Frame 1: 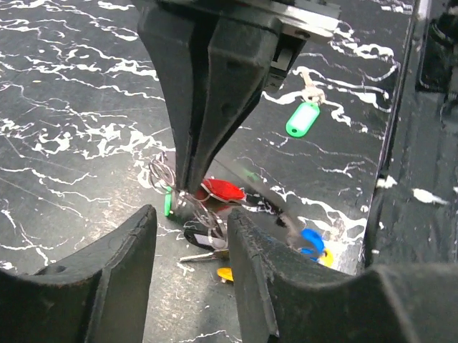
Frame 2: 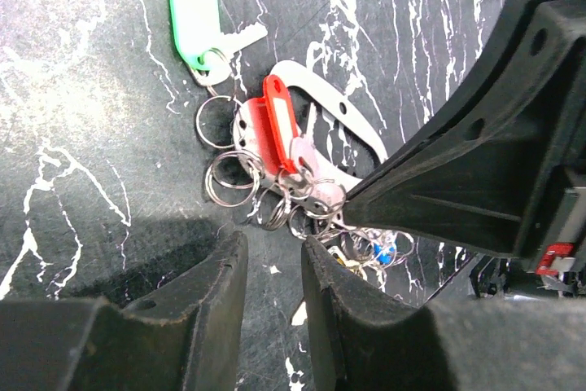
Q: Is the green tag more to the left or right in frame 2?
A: left
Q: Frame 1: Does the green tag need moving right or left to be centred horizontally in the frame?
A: left
